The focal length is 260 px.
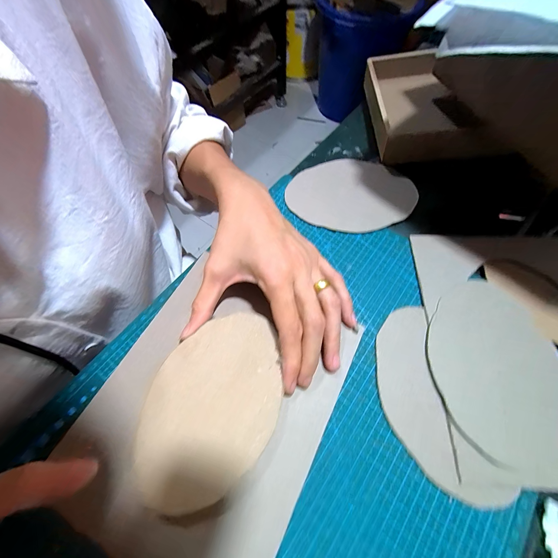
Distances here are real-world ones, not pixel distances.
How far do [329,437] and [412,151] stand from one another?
0.297 meters

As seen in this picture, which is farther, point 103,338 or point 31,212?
point 103,338

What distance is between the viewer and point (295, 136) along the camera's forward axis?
4.698 feet

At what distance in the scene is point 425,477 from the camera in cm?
16.8

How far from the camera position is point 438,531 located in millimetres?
157

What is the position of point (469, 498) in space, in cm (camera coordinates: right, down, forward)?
(12.0, 13.8, 16.1)

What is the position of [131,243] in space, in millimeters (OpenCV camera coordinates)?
(-124, -30, 214)

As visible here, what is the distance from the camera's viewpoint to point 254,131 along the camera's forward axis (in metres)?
1.546

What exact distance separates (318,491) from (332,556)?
0.031m

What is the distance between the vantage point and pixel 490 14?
5.76 inches

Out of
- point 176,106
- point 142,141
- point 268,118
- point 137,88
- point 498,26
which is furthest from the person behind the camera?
point 268,118

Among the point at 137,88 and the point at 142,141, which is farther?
the point at 142,141

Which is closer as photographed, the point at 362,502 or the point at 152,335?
the point at 362,502

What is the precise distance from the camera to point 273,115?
1.476 metres

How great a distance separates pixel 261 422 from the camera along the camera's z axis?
0.562 ft

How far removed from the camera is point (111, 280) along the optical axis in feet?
0.684

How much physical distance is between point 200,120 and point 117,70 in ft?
0.411

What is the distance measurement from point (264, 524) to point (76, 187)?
0.807ft

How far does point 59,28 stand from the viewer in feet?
0.475

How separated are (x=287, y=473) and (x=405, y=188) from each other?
0.916 feet

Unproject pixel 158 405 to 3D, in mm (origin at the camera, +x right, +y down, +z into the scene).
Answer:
(-85, 89, 181)

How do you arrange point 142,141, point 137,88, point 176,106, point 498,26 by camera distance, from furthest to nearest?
point 176,106, point 142,141, point 137,88, point 498,26

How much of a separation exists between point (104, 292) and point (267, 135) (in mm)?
1557
